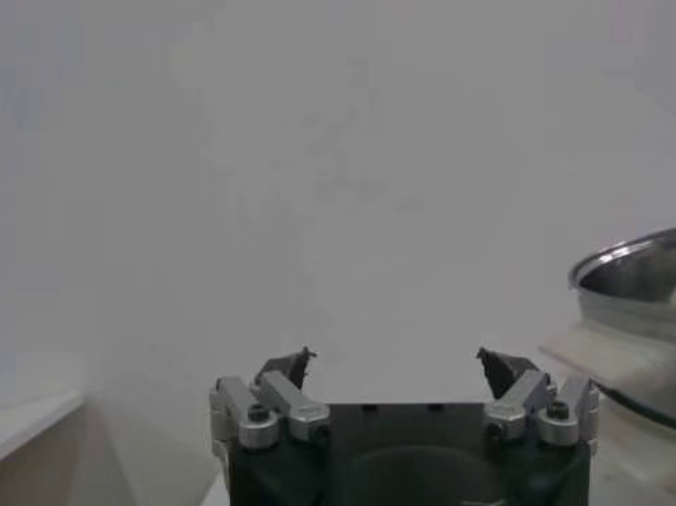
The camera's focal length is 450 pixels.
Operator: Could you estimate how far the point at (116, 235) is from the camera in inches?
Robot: Roughly 25.7in
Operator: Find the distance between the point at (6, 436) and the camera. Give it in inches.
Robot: Roughly 22.4in
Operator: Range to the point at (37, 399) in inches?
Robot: Roughly 26.8in
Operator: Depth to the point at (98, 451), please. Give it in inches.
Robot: Roughly 27.3in
